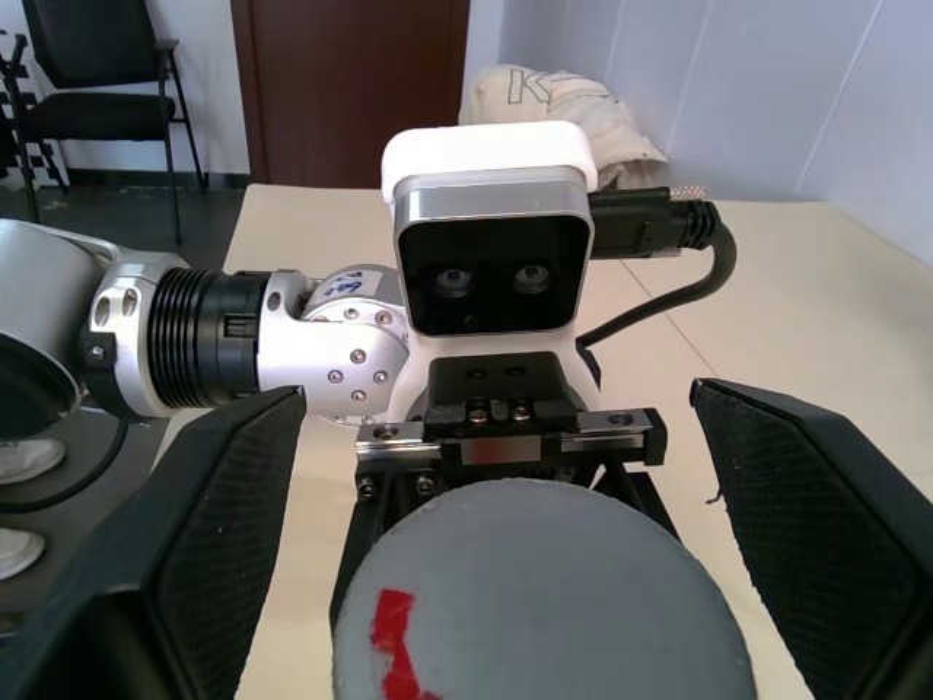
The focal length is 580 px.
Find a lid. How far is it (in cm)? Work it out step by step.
Location: (543, 601)
Opposite edges: (349, 589), (719, 589)
Size in the image = 719 - 349 = 370 px
Actual size ≈ 4.7 cm
Depth = focal length * actual size / size in the image = 580 * 4.7 / 370 = 7.4 cm
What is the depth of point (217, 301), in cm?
21.6
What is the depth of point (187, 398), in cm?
22.3
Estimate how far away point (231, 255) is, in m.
0.504
